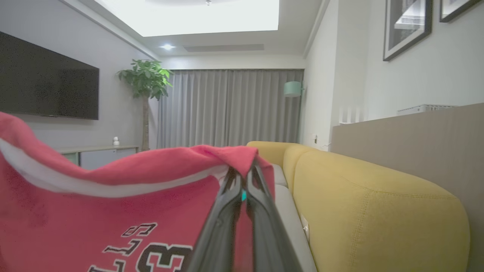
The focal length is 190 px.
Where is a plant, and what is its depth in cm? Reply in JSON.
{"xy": [146, 78], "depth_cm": 313.9}
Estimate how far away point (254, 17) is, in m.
2.557
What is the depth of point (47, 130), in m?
2.079
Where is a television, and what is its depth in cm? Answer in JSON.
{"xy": [49, 82], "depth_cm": 196.2}
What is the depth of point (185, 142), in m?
4.051
